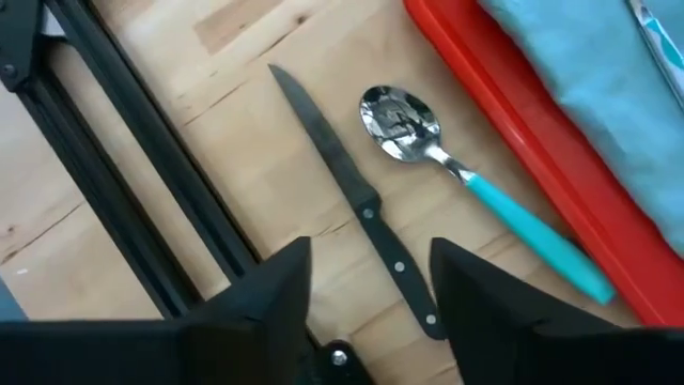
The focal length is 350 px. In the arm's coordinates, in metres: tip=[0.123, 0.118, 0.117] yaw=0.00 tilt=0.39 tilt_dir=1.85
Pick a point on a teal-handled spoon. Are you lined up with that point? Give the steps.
Teal-handled spoon: pixel (470, 181)
Spot straight below the gripper: (380, 228)
Offset right in the picture ≈ 0.056 m
Offset up in the picture ≈ 0.030 m
Picture right, in the arm's axes = (cos(yaw), sin(yaw)) = (cos(0.00), sin(0.00)) = (1.000, 0.000)
Picture up, in the arm's axes = (-sin(yaw), cos(yaw)) = (0.000, 1.000)
Move = offset right * picture right + offset up * picture up = 0.056 * (1.000, 0.000) + 0.030 * (0.000, 1.000) = (0.056, 0.030) m
Goal = tip + move = (0.123, 0.118) + (0.056, 0.030) = (0.179, 0.148) m
Length of the move = sqrt(0.056^2 + 0.030^2) = 0.064 m
Lined up (within 0.02 m)? 0.064 >= 0.02, so no
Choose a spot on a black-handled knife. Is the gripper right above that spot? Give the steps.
Black-handled knife: pixel (357, 203)
Spot straight below the gripper: (380, 228)
Offset right in the picture ≈ -0.016 m
Offset up in the picture ≈ 0.017 m
Picture right, in the arm's axes = (cos(yaw), sin(yaw)) = (cos(0.00), sin(0.00)) = (1.000, 0.000)
Picture up, in the arm's axes = (-sin(yaw), cos(yaw)) = (0.000, 1.000)
Move = offset right * picture right + offset up * picture up = -0.016 * (1.000, 0.000) + 0.017 * (0.000, 1.000) = (-0.016, 0.017) m
Goal = tip + move = (0.123, 0.118) + (-0.016, 0.017) = (0.107, 0.135) m
Length of the move = sqrt((-0.016)^2 + 0.017^2) = 0.023 m
Lined up (within 0.02 m)? 0.023 >= 0.02, so no
